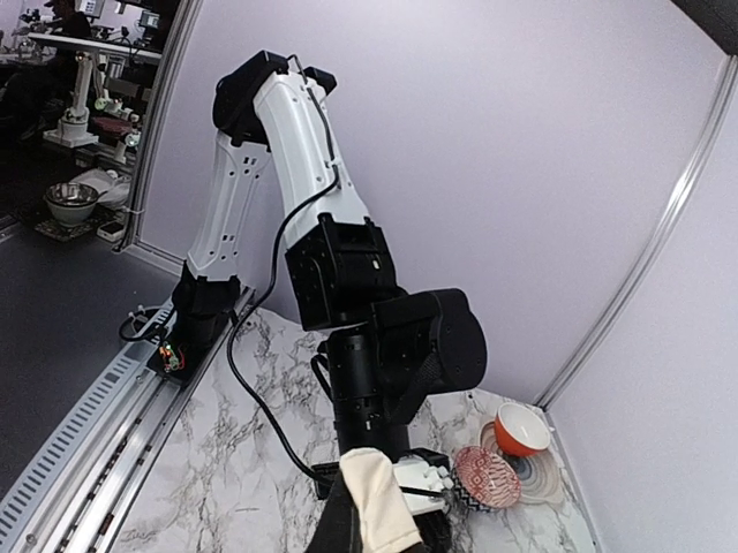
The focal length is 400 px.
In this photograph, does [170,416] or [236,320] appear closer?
[170,416]

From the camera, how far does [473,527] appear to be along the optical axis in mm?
479

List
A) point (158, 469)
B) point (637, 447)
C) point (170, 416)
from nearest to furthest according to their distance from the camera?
point (158, 469) < point (170, 416) < point (637, 447)

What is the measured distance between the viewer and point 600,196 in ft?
2.278

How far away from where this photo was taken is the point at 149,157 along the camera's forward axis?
68.9 centimetres

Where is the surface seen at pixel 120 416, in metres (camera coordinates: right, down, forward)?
(-0.302, 0.180, 0.418)

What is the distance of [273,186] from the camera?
2.346ft

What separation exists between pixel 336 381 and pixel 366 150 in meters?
0.489

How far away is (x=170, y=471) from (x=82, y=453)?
0.109m

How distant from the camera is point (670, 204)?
26.75 inches

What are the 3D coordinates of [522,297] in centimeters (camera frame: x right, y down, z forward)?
(34.4, 5.0, 78.8)

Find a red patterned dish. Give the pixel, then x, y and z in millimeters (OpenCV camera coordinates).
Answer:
[484, 476], at (192, 309, 533)

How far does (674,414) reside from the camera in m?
0.517

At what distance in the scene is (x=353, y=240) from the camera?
0.308 m

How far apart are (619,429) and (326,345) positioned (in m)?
0.676

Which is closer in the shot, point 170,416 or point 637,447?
point 170,416

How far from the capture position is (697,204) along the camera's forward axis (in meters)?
0.619

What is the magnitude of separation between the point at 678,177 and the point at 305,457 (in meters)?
0.921
